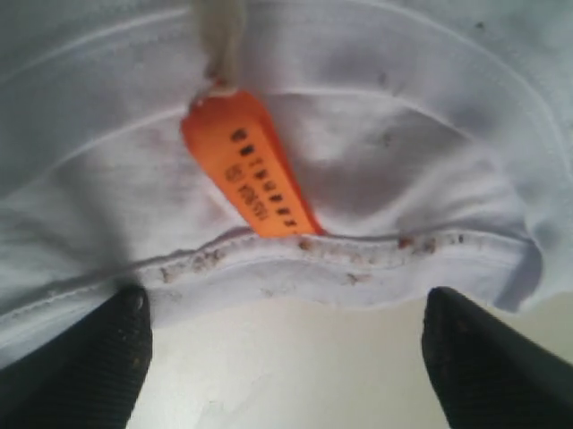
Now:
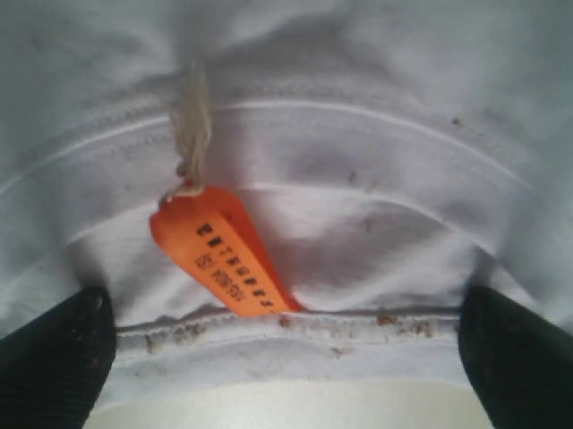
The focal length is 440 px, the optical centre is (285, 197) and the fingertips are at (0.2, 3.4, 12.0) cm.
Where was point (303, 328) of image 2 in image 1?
[322, 252]
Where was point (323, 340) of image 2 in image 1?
[341, 266]
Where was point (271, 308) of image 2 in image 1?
[294, 228]
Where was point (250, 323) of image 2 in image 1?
[269, 244]
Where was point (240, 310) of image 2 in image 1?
[262, 230]
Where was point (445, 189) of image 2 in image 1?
[465, 96]
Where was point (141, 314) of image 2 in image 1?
[156, 246]
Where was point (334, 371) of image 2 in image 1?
[348, 297]
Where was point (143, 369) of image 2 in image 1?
[156, 298]
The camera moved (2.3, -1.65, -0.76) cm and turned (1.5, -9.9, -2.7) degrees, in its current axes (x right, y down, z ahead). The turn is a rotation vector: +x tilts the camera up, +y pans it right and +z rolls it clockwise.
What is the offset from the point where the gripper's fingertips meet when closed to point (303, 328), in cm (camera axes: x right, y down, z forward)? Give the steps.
Same point in image 1: (322, 252)
Lens distortion: small
Without the rotation = (322, 252) rotated by (-1.5, 9.9, 2.7) degrees = (398, 269)
Shift in x = 398 - 303 = 95 px
Pixels from centre = 398 - 285 = 113 px
Depth = (focal length * move right - pixels from centre * move ahead) / shift = (440 * 2.3 - 113 * (-0.76)) / 95 = (1012 - (-85.88)) / 95 = 1097.88 / 95 = 11.6 cm
Right of the camera = (x - centre x) * depth / focal length = (303 - 285) * 11.6 / 440 = 0.5 cm
Down from the camera = (y - centre y) * depth / focal length = (328 - 197) * 11.6 / 440 = 3.5 cm
From the fingertips = (right, down, depth) - fingertips = (0.5, 3.5, 11.6) - (0.2, 3.4, 12.0) = (0.3, 0.1, -0.4) cm
Between the fingers? yes
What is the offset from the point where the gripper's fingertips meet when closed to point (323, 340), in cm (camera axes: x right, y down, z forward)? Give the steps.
Same point in image 1: (341, 266)
Lens distortion: small
Without the rotation = (341, 266) rotated by (-1.5, 9.9, 2.7) degrees = (417, 285)
Shift in x = 417 - 323 = 94 px
Pixels from centre = 417 - 285 = 132 px
Depth = (focal length * move right - pixels from centre * move ahead) / shift = (440 * 2.3 - 132 * (-0.76)) / 94 = (1012 - (-100.32)) / 94 = 1112.32 / 94 = 11.8 cm
Right of the camera = (x - centre x) * depth / focal length = (323 - 285) * 11.8 / 440 = 1.0 cm
Down from the camera = (y - centre y) * depth / focal length = (340 - 197) * 11.8 / 440 = 3.8 cm
From the fingertips = (right, down, depth) - fingertips = (1.0, 3.8, 11.8) - (0.2, 3.4, 12.0) = (0.8, 0.4, -0.2) cm
Between the fingers? yes
